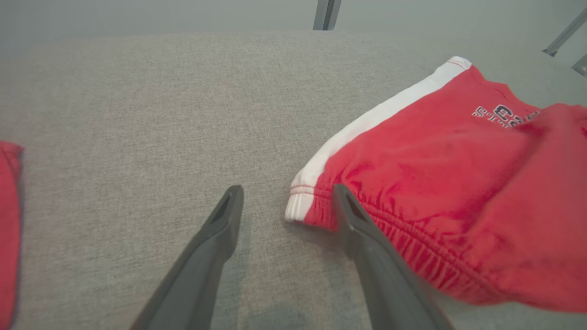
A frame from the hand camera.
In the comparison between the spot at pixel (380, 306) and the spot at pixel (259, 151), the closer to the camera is the spot at pixel (380, 306).
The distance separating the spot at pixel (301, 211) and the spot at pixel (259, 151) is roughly 62 millimetres.
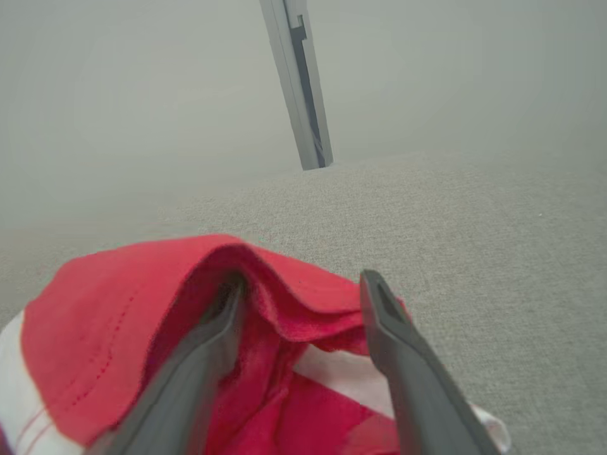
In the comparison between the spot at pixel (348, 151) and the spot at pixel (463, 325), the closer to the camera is the spot at pixel (463, 325).
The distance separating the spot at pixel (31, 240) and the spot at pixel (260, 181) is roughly 303 millimetres.
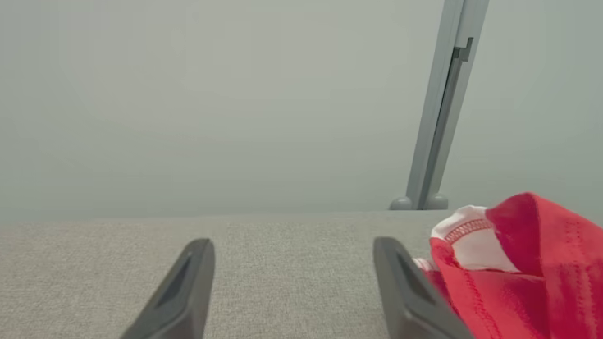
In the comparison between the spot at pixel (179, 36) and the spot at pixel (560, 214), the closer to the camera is the spot at pixel (560, 214).
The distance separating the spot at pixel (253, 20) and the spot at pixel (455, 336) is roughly 565 millimetres.
